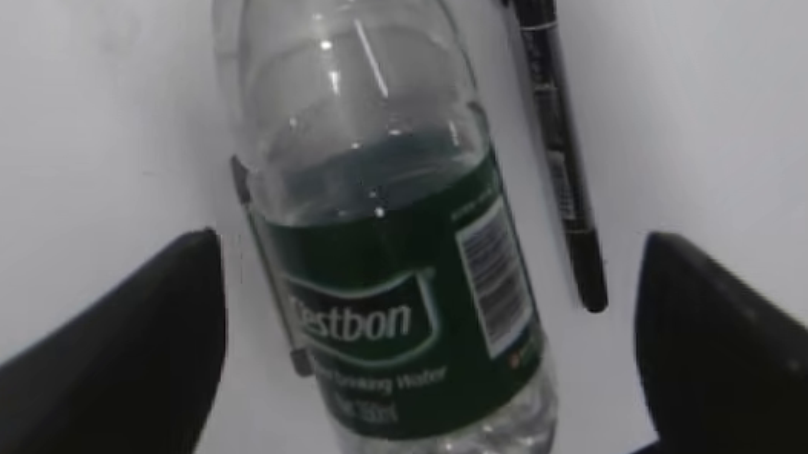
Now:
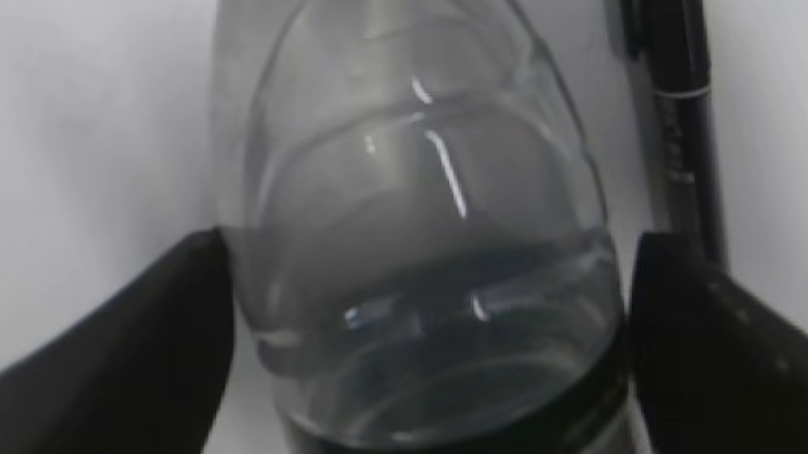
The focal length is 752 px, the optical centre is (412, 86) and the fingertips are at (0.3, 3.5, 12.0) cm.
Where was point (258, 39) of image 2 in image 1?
out of view
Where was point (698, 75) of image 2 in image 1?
[547, 13]
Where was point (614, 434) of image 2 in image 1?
[487, 223]
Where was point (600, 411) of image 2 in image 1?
[476, 205]
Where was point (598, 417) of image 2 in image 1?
[475, 209]
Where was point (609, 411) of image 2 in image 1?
[483, 207]
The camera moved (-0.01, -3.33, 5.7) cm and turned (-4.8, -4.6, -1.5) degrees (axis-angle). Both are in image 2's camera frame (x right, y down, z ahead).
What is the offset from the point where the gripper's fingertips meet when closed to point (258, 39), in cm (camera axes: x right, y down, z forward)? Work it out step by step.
Same point in image 1: out of view, so can't triangulate
Depth by eye ≈ 12.6 cm
Right of the camera = (x − centre x) × depth / focal length = (258 − 412) × 12.6 / 752 = -2.6 cm
Down from the camera = (y − centre y) × depth / focal length = (39 − 86) × 12.6 / 752 = -0.8 cm
Offset = (right, down, depth) − fingertips = (-2.6, -0.8, 12.6) − (0.3, 3.5, 12.0) = (-2.9, -4.3, 0.6) cm
Is that point where the fingertips would close? no
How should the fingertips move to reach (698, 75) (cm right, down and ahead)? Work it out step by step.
Same point in image 1: (547, 13)
Lens distortion: small
Without the rotation = (547, 13) rotated by (4.8, 4.6, 1.5) degrees = (615, -49)
Parallax in y = -49 − 75 = -124 px
Pixels from centre = -49 − 86 = -135 px
Depth = (focal length × move down − pixels from centre × move ahead) / parallax = (752 × (-3.33) − (-135) × 5.7) / (-124) = (-2504.16 − (-769.5)) / (-124) = -1734.66 / (-124) = 14.0 cm
Right of the camera = (x − centre x) × depth / focal length = (698 − 412) × 14.0 / 752 = 5.3 cm
Down from the camera = (y − centre y) × depth / focal length = (75 − 86) × 14.0 / 752 = -0.2 cm
Offset = (right, down, depth) − fingertips = (5.3, -0.2, 14.0) − (0.3, 3.5, 12.0) = (5.0, -3.7, 2.0) cm
Is that point where the fingertips would close? no
